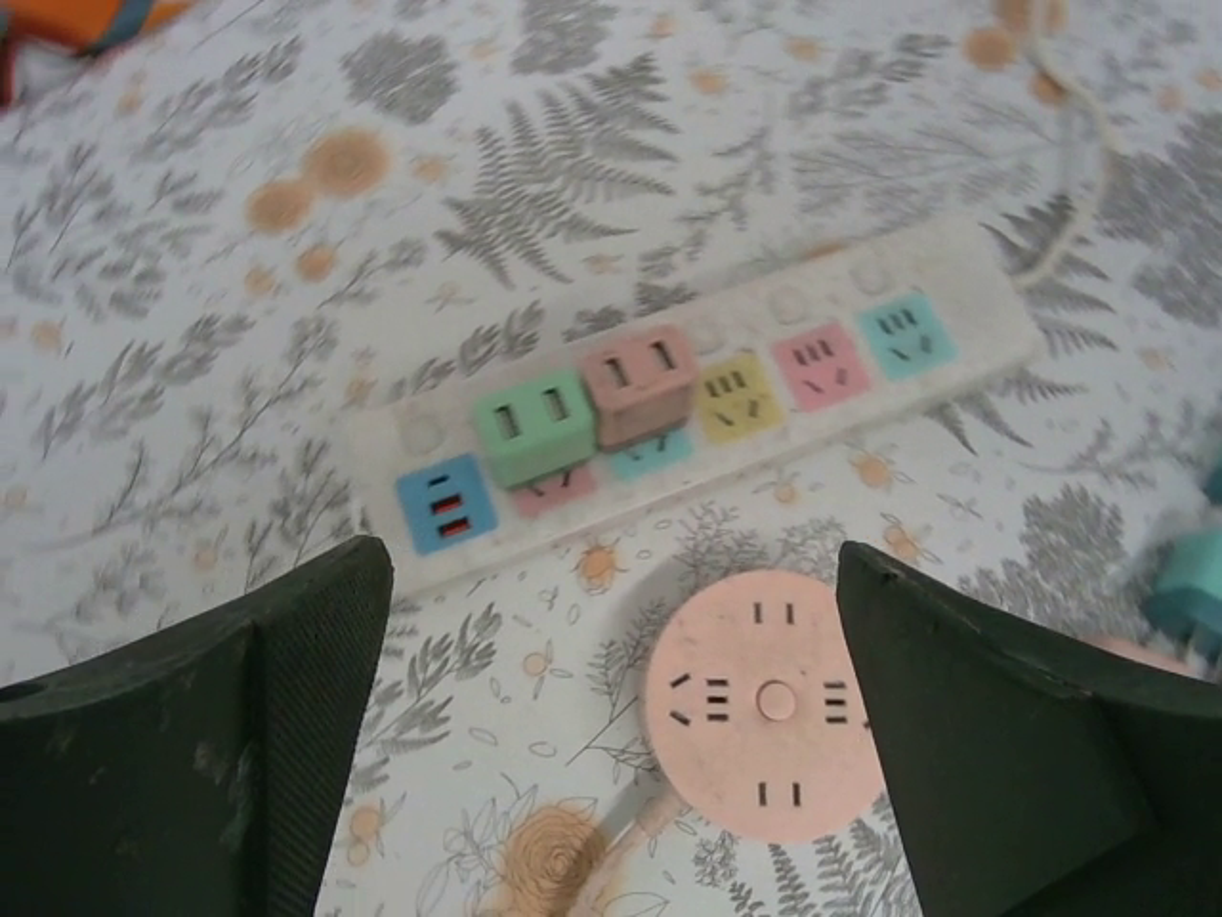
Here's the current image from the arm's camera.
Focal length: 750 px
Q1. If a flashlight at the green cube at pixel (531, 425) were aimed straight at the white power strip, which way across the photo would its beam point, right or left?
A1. Right

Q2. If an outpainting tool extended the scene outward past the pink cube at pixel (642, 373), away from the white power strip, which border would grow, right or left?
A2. Left

